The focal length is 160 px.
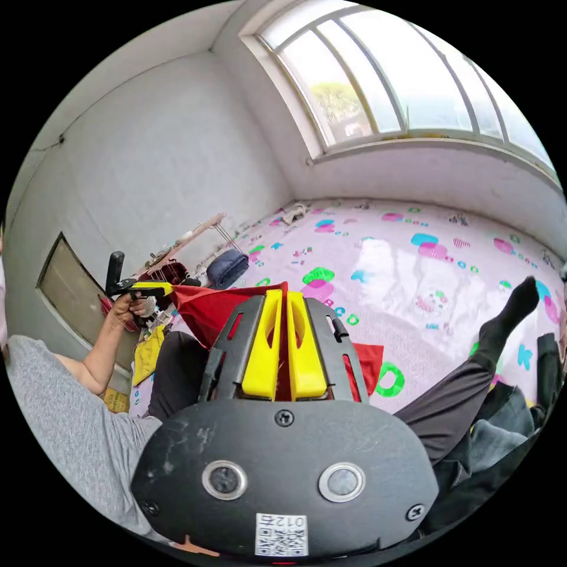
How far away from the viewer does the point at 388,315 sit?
2.021ft

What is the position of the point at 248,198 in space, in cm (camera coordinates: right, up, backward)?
(-51.6, 134.3, -224.8)

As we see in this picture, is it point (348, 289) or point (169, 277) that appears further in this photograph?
point (169, 277)

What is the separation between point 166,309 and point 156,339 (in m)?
0.429

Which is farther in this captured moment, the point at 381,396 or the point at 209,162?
the point at 209,162

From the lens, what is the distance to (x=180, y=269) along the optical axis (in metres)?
1.860

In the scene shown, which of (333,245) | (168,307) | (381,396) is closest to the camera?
(381,396)

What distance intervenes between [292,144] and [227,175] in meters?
0.990

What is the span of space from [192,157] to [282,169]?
1.361 m

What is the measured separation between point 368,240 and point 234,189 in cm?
197.7

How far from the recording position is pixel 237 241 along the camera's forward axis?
2.218m

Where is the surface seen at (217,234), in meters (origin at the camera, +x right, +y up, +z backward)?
(-0.948, 0.774, -2.213)

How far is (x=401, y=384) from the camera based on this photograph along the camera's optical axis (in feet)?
1.341

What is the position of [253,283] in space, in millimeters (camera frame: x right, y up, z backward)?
(-222, 40, -1229)

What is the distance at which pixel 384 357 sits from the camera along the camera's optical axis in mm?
504

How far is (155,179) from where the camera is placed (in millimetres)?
1433

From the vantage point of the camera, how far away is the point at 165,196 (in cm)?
160.9

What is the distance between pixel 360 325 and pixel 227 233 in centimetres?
223.0

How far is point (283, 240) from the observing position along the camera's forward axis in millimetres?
1584

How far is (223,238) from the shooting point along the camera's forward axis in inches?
89.68

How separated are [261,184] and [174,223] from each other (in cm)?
139.7

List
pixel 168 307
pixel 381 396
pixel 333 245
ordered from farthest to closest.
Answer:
1. pixel 168 307
2. pixel 333 245
3. pixel 381 396

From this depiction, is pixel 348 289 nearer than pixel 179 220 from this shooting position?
Yes
